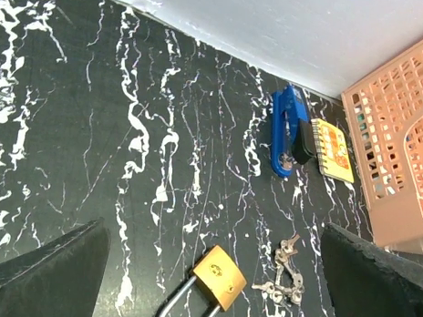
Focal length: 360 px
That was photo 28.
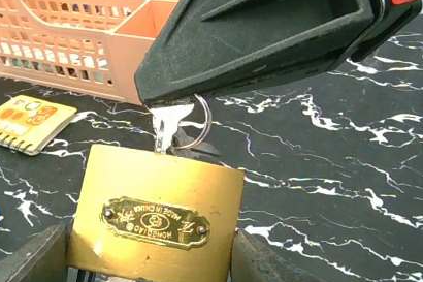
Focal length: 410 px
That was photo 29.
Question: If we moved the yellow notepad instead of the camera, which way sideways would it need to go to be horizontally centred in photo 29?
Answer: right

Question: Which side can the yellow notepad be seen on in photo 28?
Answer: right

